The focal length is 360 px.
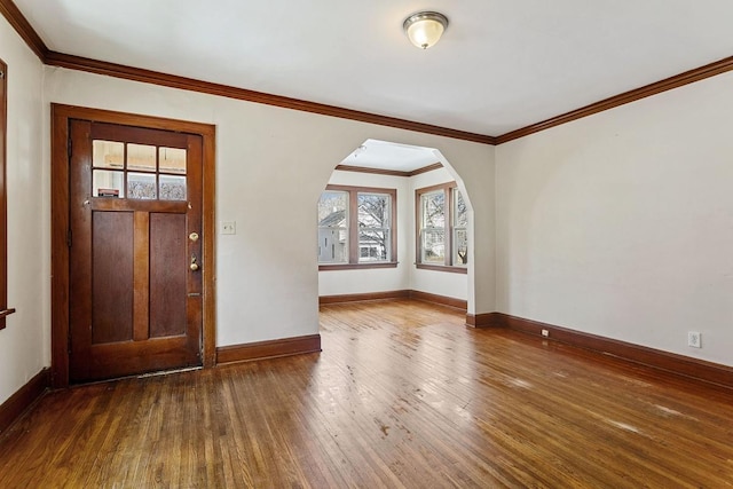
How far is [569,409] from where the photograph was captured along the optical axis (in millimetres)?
2525

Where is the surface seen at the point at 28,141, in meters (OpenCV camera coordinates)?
(-2.37, -0.72, 2.56)

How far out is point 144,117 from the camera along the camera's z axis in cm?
315

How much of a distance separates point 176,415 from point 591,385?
314 centimetres

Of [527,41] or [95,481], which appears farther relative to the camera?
[527,41]

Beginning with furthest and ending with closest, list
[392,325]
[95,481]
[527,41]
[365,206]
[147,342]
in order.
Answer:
[365,206] → [392,325] → [147,342] → [527,41] → [95,481]

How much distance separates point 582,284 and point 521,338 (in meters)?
0.94

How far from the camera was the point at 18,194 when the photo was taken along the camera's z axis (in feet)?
7.95

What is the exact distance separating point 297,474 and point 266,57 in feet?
9.44

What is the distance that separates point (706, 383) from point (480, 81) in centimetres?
317

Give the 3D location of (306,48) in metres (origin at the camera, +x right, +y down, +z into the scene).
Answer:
(-0.45, -1.48, 2.75)

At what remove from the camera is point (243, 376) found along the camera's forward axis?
10.4ft

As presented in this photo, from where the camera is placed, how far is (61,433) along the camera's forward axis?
2.21 meters

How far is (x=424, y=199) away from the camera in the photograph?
7230 millimetres

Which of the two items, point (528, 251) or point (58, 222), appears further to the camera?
point (528, 251)

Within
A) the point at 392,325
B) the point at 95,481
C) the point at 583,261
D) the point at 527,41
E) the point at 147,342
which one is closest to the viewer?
the point at 95,481

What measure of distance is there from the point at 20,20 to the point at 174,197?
1.47 meters

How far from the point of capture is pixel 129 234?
3.11 metres

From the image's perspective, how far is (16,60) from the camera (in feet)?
7.84

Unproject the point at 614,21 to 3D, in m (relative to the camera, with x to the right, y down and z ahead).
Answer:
(1.63, -1.47, 2.40)

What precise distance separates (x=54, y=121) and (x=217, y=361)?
7.77 feet

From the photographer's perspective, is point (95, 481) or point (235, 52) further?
point (235, 52)

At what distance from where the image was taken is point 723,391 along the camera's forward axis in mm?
2836
